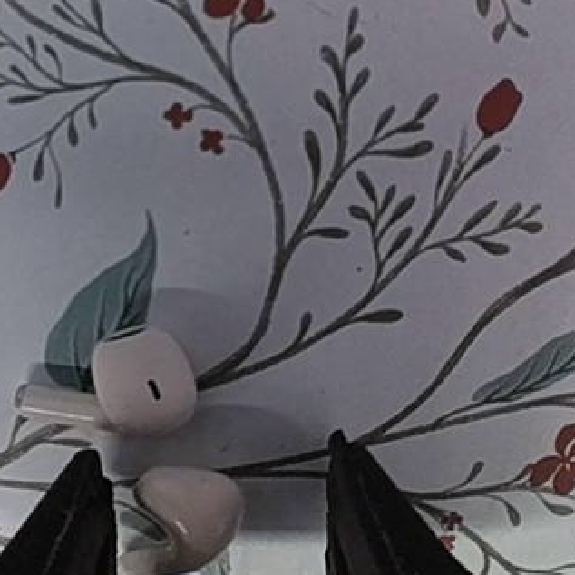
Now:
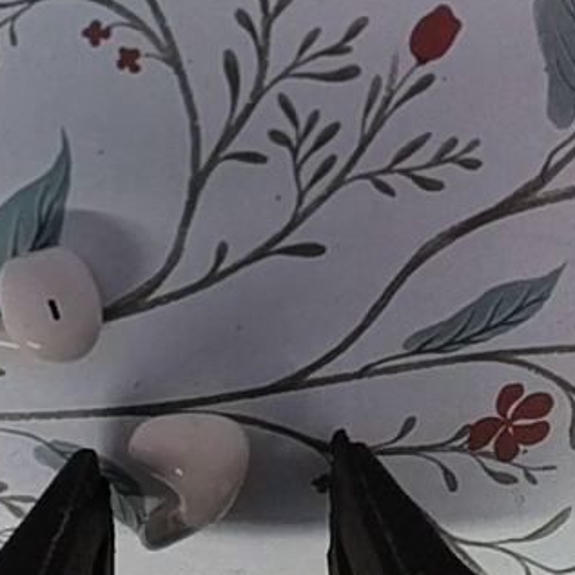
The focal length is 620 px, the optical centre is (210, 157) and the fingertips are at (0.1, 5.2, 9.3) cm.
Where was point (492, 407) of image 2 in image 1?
[551, 446]
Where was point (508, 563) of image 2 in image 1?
out of view
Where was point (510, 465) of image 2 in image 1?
[567, 497]
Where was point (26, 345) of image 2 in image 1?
[125, 423]
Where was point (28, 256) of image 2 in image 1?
[120, 336]
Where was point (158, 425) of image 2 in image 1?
[244, 485]
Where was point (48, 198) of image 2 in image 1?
[134, 278]
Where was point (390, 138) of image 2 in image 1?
[461, 208]
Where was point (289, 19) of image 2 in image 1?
[365, 98]
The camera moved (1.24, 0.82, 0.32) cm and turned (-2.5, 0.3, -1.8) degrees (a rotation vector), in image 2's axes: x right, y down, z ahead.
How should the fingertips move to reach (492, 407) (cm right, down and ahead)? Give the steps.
Match in image 1: (551, 446)
Lens distortion: too large to triangulate
Depth ≈ 9.3 cm
Right of the camera ≈ 4.8 cm
Down from the camera ≈ 4.3 cm
From the fingertips = (right, down, depth) - fingertips = (4.8, 4.3, 9.3) - (0.1, 5.2, 9.3) = (4.7, -0.9, 0.0) cm
Between the fingers? maybe
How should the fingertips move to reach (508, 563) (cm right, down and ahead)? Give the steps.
Match in image 1: out of view, so can't triangulate
Depth ≈ 9.4 cm
Right of the camera ≈ 5.9 cm
Down from the camera ≈ 8.0 cm
From the fingertips = (right, down, depth) - fingertips = (5.9, 8.0, 9.4) - (0.1, 5.2, 9.3) = (5.8, 2.8, 0.1) cm
Between the fingers? no
